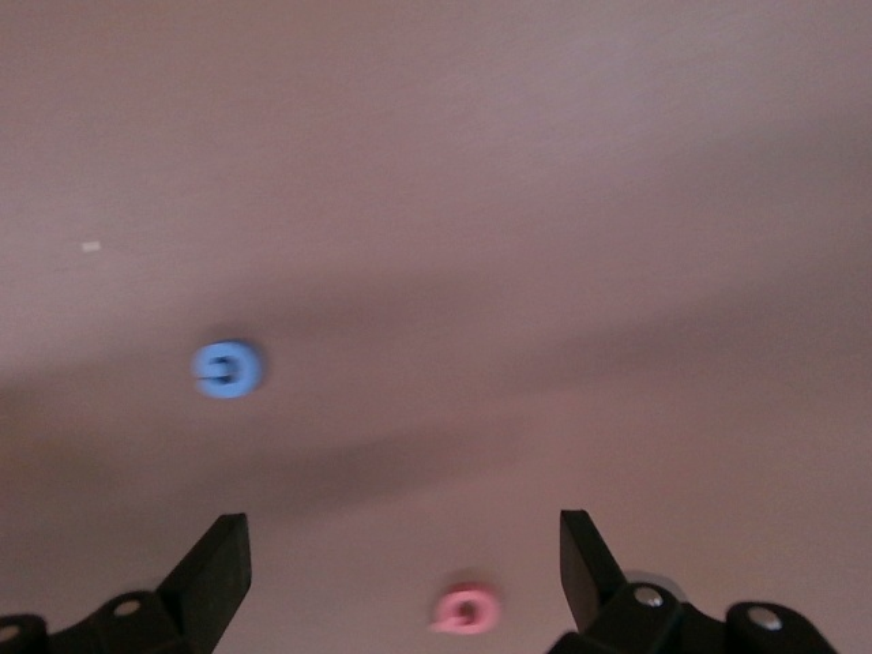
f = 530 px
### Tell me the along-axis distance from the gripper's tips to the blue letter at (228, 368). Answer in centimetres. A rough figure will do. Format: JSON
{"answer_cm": 12}

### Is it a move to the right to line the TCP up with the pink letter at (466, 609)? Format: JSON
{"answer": true}

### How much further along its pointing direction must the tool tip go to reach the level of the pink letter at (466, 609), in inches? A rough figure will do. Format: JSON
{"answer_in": 6}

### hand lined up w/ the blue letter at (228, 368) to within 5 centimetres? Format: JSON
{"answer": false}

